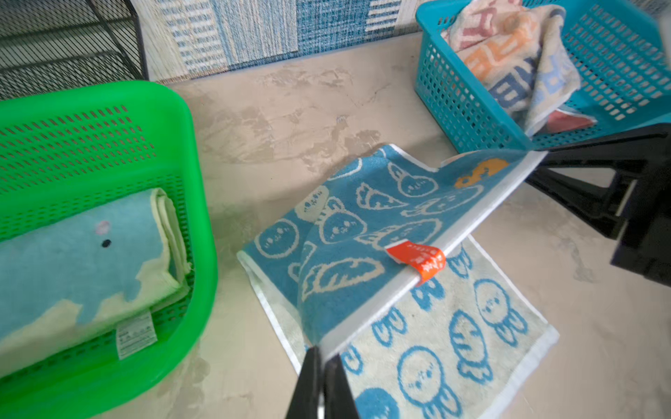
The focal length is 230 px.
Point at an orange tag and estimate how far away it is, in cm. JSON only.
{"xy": [425, 258], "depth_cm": 10.8}
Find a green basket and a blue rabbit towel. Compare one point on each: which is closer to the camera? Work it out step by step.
Green basket: at (94, 144), depth ≈ 26.5 cm
Blue rabbit towel: at (85, 271), depth ≈ 23.4 cm
Comparison: 23.4 < 26.5
Answer: blue rabbit towel
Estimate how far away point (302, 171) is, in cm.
32.6
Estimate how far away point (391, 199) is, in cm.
29.0
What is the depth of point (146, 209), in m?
0.254
